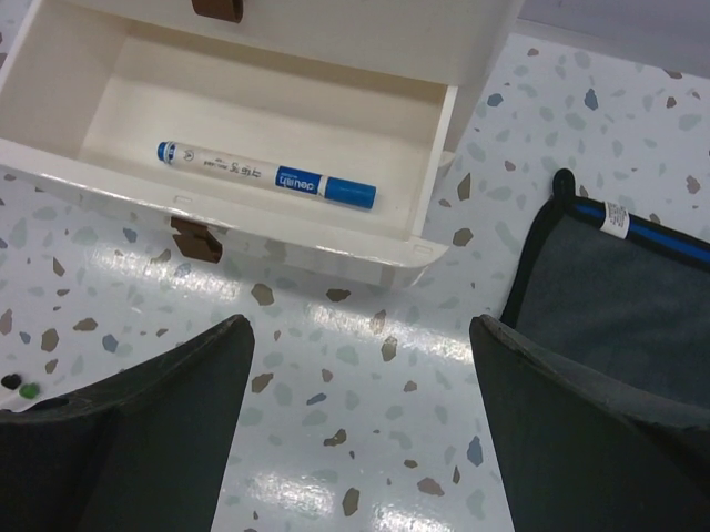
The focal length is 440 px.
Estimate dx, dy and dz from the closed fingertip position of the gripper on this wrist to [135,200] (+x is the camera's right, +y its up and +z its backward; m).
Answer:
(-0.114, 0.055, -0.070)

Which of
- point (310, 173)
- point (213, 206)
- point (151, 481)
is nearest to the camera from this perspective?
point (151, 481)

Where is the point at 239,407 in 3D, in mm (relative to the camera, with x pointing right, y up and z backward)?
(-39, -42, -135)

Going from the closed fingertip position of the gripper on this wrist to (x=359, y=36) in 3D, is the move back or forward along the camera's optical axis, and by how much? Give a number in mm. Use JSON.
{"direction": "forward", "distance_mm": 57}

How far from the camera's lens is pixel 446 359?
352mm

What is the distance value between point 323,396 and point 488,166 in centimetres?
24.2

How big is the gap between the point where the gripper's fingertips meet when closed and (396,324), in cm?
21.1

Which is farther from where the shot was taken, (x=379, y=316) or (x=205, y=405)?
(x=379, y=316)

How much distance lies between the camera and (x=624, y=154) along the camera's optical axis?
15.27 inches

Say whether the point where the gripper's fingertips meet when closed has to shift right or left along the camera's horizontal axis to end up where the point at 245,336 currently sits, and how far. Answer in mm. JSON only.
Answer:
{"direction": "left", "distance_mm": 37}

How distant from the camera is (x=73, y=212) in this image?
374 mm

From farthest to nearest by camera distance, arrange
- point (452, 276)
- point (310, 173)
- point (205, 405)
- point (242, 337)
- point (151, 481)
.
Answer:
point (452, 276) > point (310, 173) > point (242, 337) > point (205, 405) > point (151, 481)

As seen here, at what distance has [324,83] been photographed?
0.30 meters

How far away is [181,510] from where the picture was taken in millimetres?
93

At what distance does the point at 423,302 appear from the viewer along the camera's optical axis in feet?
1.19

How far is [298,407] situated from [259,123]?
0.703 feet

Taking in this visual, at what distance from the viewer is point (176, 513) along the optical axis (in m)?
0.09

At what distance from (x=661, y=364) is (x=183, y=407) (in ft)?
1.24

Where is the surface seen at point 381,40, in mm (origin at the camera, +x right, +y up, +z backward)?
(8, 111, -207)

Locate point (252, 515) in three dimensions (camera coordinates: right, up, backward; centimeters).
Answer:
(-8.5, -18.5, -32.8)

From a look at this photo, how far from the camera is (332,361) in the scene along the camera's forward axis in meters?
0.35

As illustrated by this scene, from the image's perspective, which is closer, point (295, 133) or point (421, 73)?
point (421, 73)

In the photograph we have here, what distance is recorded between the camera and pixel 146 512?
79 millimetres

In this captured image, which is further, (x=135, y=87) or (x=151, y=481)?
(x=135, y=87)

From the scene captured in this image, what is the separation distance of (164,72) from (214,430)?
0.28 m

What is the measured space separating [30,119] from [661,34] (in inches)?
20.33
